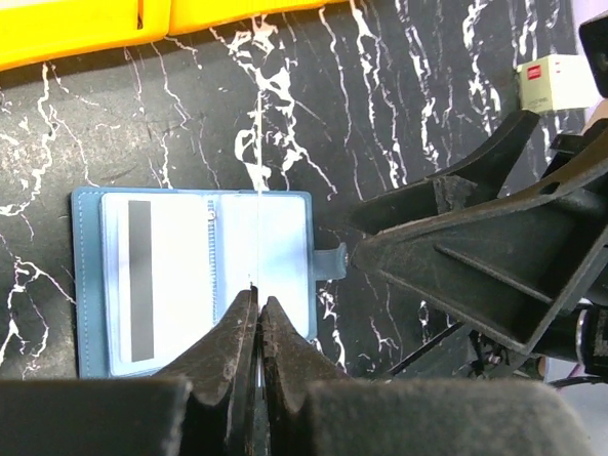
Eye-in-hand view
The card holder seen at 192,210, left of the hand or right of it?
left
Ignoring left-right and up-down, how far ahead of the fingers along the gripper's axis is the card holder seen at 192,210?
~10 cm
